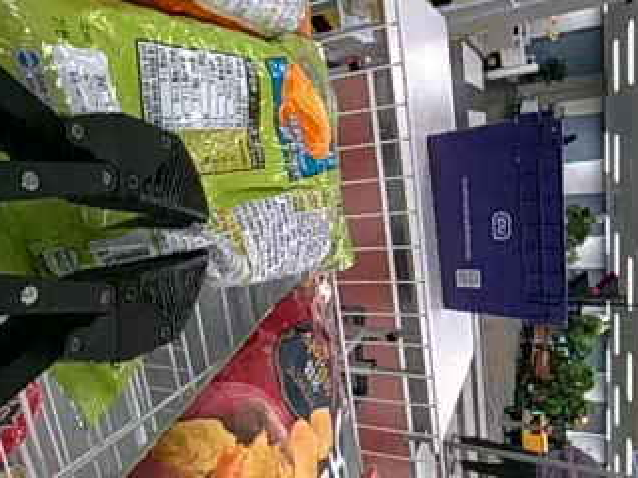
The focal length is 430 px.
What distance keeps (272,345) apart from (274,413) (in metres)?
0.041

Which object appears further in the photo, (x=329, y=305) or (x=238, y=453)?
(x=329, y=305)

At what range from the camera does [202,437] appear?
0.214 meters

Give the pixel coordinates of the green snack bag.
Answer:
(230,164)

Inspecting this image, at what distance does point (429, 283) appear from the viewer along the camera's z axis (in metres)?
1.133

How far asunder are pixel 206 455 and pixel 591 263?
977.4cm

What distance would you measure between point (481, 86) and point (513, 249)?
22.901 feet

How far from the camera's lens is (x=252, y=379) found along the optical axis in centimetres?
24.4

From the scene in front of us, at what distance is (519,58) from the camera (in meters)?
7.686

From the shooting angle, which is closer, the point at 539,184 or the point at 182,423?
the point at 182,423

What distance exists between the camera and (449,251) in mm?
1170

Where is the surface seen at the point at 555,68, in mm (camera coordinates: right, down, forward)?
(5382, -3891, 9363)

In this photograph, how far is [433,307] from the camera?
115.3cm

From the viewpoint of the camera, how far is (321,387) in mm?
279

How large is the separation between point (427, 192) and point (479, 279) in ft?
0.912

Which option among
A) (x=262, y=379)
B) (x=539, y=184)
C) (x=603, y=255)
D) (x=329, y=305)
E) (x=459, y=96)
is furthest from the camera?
(x=603, y=255)

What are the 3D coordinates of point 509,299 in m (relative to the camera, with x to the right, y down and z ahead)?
(0.506, 0.162, 1.108)

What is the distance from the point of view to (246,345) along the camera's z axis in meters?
0.264
